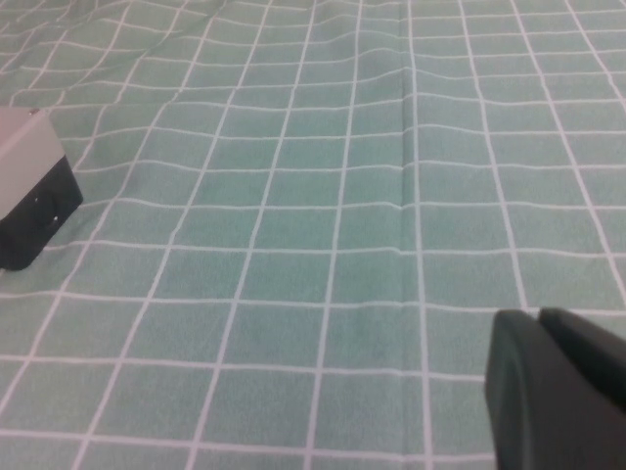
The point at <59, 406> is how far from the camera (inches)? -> The depth is 10.6 inches.
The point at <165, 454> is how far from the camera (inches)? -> The depth is 9.7 inches.
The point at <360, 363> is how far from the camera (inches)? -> The depth is 10.7 inches.
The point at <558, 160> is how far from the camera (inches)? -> The depth is 14.7 inches.
